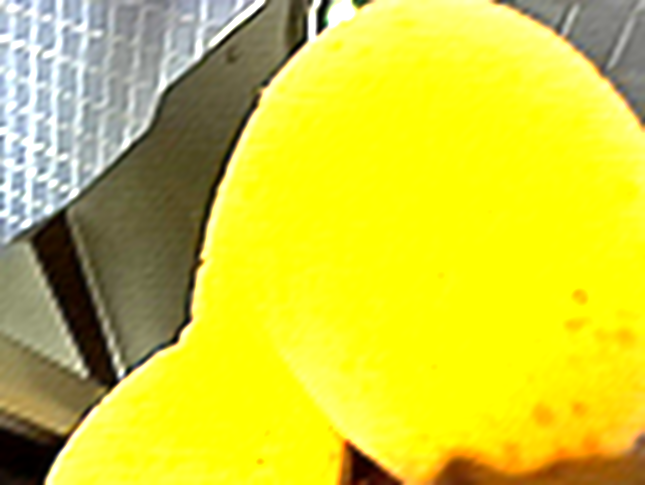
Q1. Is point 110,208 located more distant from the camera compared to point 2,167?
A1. no

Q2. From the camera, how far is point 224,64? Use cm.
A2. around 29.9 cm

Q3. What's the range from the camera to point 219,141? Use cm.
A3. around 31.0 cm

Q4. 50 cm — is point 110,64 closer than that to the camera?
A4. no

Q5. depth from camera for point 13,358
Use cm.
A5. around 24.8 cm

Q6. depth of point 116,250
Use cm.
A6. around 41.9 cm

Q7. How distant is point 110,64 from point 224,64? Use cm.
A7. around 46.4 cm

